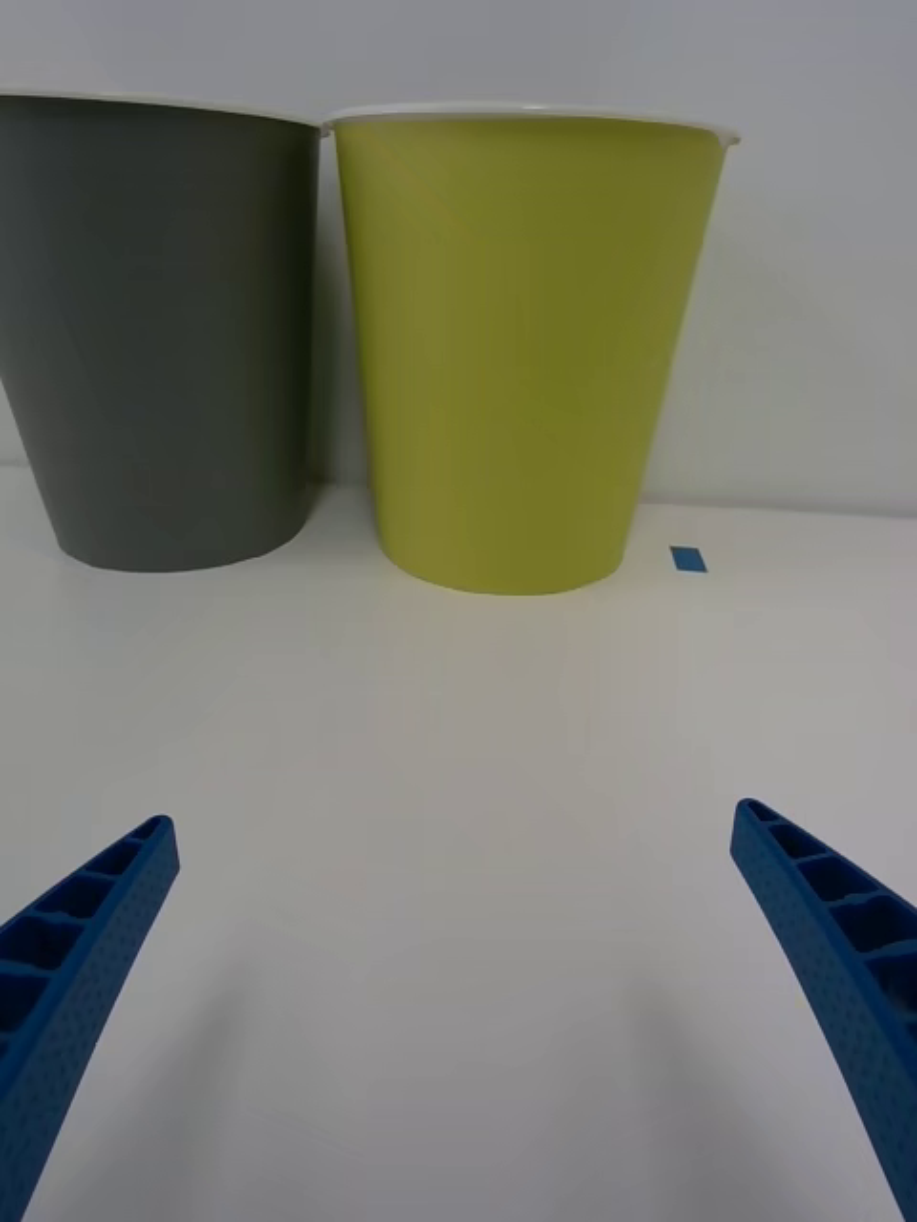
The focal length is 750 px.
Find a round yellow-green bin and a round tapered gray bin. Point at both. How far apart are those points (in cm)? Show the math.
Round yellow-green bin: at (516, 319), depth ≈ 34.5 cm
Round tapered gray bin: at (157, 312), depth ≈ 35.9 cm
Offset across the image ≈ 17.2 cm
Depth offset = 35.9 - 34.5 = 1.4 cm
Distance = √(offset across the image² + depth offset²) = √(17.2² + 1.4²) = 17.3 cm
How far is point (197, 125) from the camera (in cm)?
32.5
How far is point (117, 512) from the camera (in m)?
0.413
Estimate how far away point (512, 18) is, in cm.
43.5
